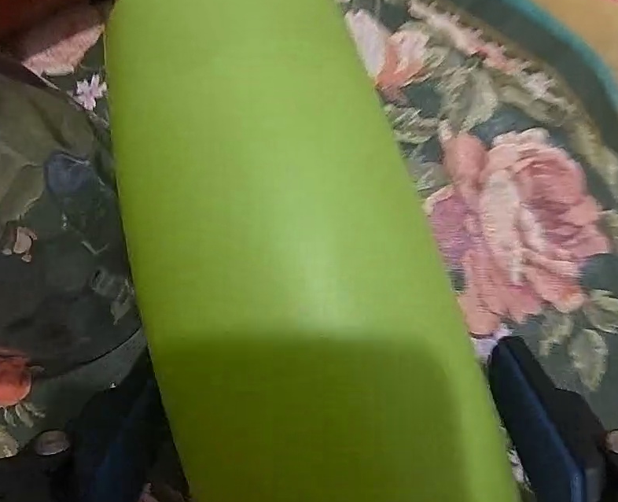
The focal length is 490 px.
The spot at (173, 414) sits 0.081 m from the camera.
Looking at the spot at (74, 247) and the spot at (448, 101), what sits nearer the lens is the spot at (74, 247).
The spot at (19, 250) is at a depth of 0.080 m.
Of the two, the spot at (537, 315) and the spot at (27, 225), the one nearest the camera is the spot at (27, 225).
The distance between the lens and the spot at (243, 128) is 0.078 m.
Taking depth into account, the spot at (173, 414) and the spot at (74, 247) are 0.041 m apart.
